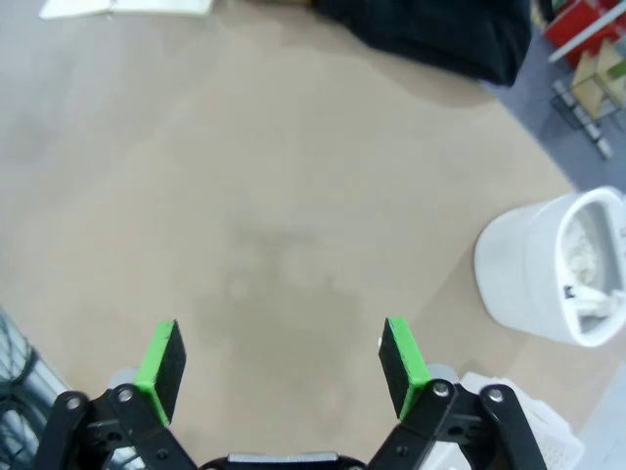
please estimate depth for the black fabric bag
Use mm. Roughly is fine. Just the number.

305

